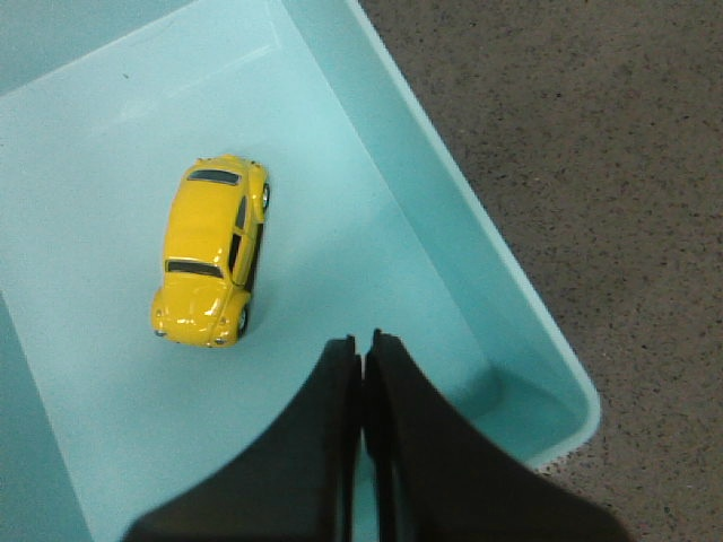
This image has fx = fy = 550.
Query: Estimate the yellow beetle's real width, not how big it looks in the image.
A) 2 inches
B) 5 inches
C) 3 inches
Result: A
